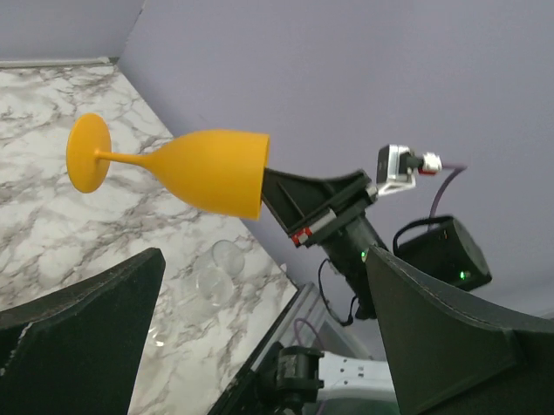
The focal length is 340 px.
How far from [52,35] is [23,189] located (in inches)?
13.48

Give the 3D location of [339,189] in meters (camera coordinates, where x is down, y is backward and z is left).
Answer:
(-0.018, -0.337, -0.062)

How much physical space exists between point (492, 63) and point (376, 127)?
20.5 cm

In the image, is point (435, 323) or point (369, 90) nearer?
point (435, 323)

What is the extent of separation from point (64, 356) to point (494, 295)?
2.541ft

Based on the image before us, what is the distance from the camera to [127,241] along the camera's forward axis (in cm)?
61.0

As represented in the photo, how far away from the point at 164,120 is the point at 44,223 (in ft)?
1.322

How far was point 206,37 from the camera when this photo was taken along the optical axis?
74.0 centimetres

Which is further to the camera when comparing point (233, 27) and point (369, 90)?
point (233, 27)

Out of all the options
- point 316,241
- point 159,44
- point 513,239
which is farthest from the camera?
point 159,44

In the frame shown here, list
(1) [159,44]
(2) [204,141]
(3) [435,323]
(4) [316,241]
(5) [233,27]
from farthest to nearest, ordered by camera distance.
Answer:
(1) [159,44]
(5) [233,27]
(4) [316,241]
(2) [204,141]
(3) [435,323]

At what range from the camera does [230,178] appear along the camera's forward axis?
283 mm

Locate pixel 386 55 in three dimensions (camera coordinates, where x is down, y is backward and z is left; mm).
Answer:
(-265, -592, -190)

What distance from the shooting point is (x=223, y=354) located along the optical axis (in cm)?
61.6

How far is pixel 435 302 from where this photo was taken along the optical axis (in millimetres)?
85

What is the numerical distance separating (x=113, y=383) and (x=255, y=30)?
2.329ft

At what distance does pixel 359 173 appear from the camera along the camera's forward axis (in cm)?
33.1

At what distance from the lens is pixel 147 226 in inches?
25.74

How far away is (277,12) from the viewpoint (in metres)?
0.652

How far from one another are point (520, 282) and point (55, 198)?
850 millimetres

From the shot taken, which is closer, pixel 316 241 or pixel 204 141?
pixel 204 141

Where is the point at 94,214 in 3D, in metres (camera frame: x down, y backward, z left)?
(0.013, -0.595, 0.318)

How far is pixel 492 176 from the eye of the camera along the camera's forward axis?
59.0 cm
